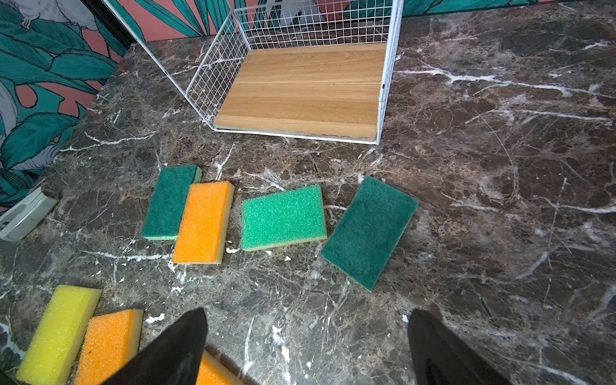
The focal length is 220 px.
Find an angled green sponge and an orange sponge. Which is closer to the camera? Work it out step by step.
Angled green sponge: pixel (362, 242), depth ≈ 25.4 cm
Orange sponge: pixel (200, 245), depth ≈ 30.7 cm
Depths: 25.4 < 30.7
Closer: angled green sponge
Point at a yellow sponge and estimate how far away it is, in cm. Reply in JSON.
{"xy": [50, 357], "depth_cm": 29.7}
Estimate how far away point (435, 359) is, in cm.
7.5
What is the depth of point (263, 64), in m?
0.43
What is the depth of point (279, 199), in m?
0.30
